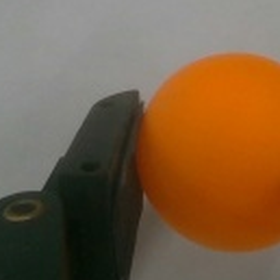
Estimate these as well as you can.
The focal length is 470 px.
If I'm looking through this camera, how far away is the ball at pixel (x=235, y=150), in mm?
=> 70
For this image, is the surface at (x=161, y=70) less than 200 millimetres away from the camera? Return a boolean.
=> true
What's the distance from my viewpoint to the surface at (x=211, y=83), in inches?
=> 2.9
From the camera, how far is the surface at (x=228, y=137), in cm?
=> 7.0
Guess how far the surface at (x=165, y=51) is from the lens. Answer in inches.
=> 6.1
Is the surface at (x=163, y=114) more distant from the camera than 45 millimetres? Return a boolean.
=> true
